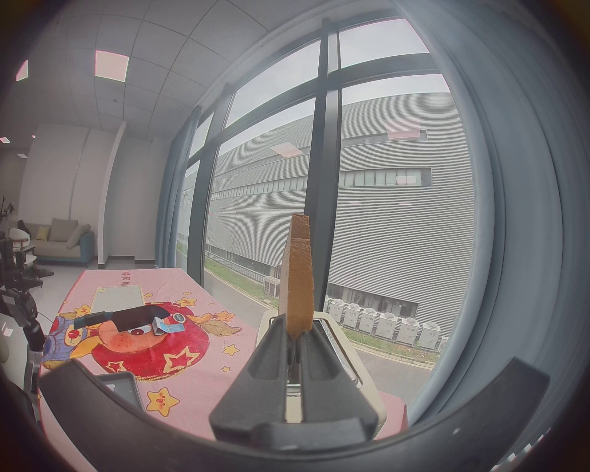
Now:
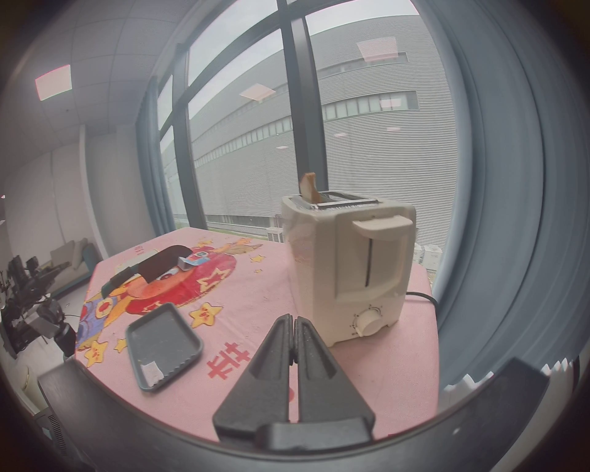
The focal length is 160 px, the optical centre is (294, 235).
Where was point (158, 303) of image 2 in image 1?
[121, 364]
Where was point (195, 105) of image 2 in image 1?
[226, 145]
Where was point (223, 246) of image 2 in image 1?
[203, 316]
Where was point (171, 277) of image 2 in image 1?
[142, 336]
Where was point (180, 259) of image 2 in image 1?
[155, 319]
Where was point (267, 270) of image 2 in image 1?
[236, 371]
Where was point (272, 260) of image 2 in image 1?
[245, 357]
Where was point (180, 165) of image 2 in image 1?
[196, 198]
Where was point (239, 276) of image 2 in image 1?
[206, 368]
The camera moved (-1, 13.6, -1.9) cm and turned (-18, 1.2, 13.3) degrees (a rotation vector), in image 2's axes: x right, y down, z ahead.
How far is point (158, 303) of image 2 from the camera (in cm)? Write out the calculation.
Match in image 1: (121, 364)
Lens distortion: too large to triangulate
Depth by eye ≈ 25.2 cm
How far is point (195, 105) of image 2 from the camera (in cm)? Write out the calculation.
Match in image 1: (226, 145)
Lens distortion: too large to triangulate
Depth by eye ≈ 113.3 cm
